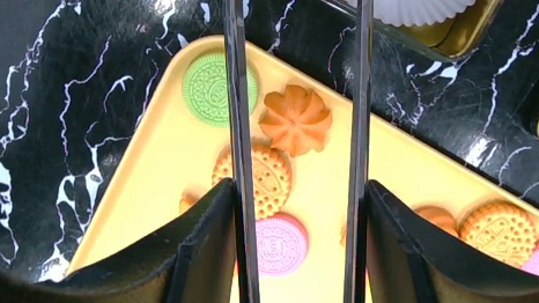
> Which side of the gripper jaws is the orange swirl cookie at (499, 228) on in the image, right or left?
Right
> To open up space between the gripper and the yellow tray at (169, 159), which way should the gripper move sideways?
Right
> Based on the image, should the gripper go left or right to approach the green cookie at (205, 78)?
Left
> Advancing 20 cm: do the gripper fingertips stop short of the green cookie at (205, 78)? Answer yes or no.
No
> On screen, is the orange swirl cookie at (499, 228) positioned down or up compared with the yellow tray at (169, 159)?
Down
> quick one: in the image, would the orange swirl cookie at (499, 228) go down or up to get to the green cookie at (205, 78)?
Up
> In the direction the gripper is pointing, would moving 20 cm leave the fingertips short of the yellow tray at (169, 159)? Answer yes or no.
No
